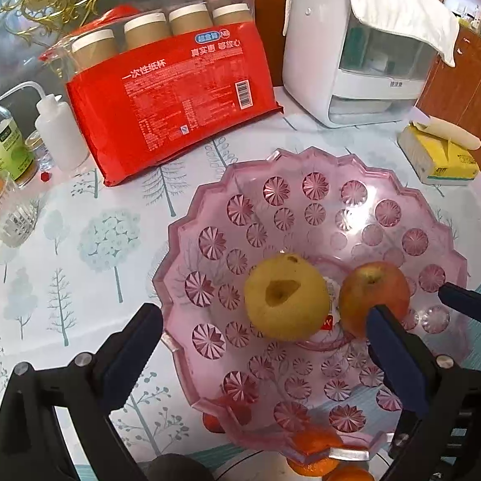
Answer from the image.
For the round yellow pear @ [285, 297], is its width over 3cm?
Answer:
Yes
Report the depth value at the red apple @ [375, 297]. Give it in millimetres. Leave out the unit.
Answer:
185
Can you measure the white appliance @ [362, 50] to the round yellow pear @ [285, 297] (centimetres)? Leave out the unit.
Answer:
33.8
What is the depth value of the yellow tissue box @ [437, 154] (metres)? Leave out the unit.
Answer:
0.312
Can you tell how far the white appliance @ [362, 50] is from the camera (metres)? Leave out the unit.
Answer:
0.266
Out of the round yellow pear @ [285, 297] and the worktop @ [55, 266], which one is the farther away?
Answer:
worktop
